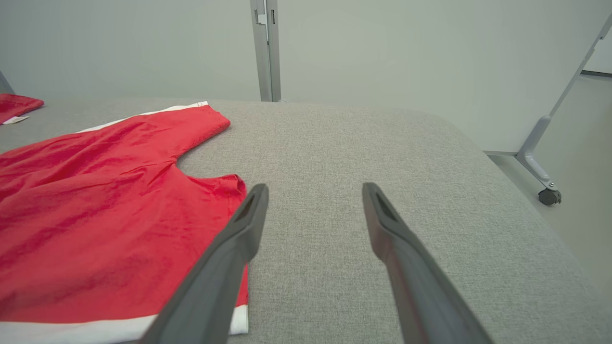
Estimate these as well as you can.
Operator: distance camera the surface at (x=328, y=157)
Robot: ~0.32 metres
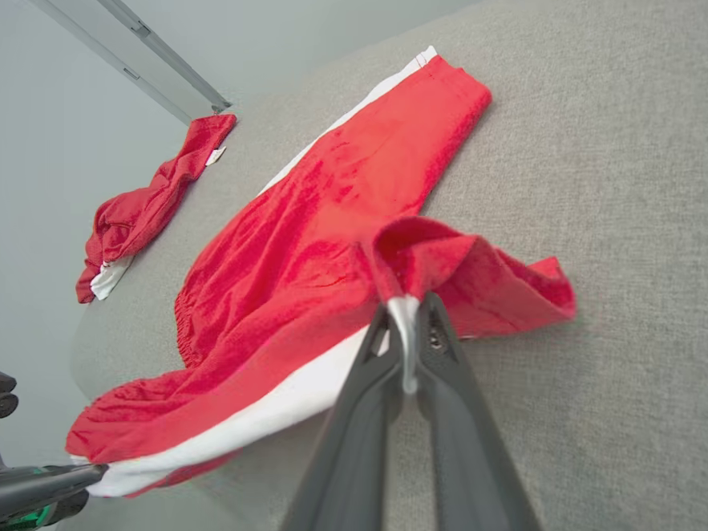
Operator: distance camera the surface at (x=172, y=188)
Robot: ~0.52 metres
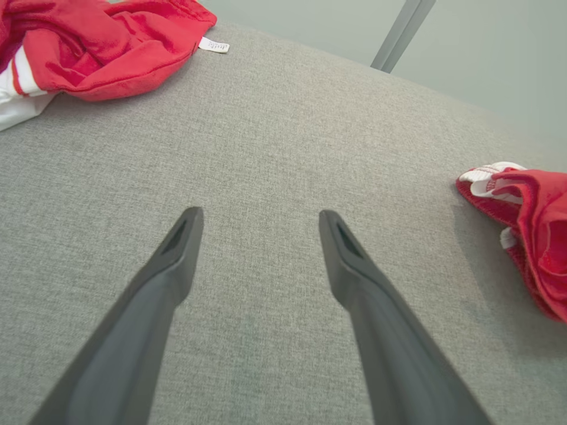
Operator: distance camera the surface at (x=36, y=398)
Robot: ~0.11 metres
